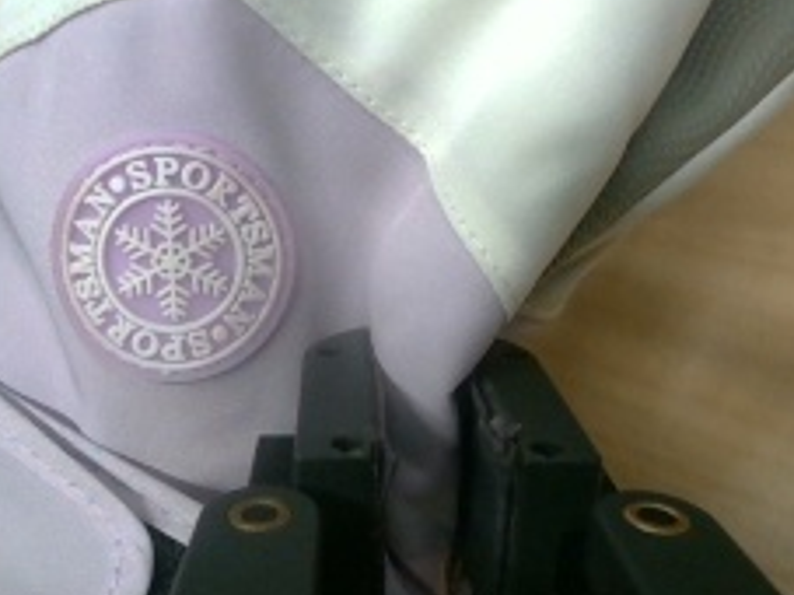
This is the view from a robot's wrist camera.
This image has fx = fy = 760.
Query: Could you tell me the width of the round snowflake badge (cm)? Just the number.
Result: 2.8
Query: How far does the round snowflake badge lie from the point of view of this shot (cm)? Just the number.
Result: 9.3
